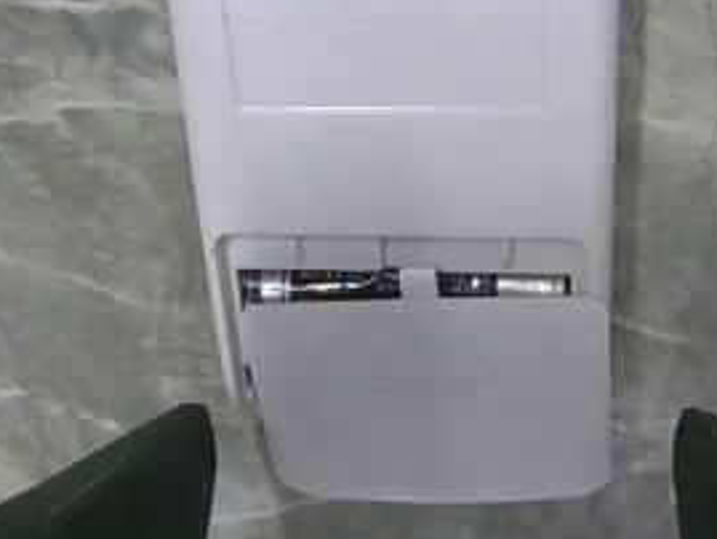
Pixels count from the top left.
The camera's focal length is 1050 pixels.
Q: Is distance camera to pixel column 273, row 134 smaller than 10 inches? True or false?
A: true
Q: Quick one: pixel column 14, row 172 nearer the lens than pixel column 246, row 57? True or false?
A: false
Q: Estimate depth: pixel column 659, row 422. Answer in inches. Reply in plain English.
A: From the viewpoint of this photo, pixel column 659, row 422 is 6.2 inches away.
Q: Tell me if pixel column 259, row 302 is nearer to the camera than 3 inches. True or false?
A: false
Q: Pixel column 259, row 302 from pixel column 246, row 57, distance in inches? Reply in plain English.
A: As the crow flies, pixel column 259, row 302 to pixel column 246, row 57 is 1.3 inches.
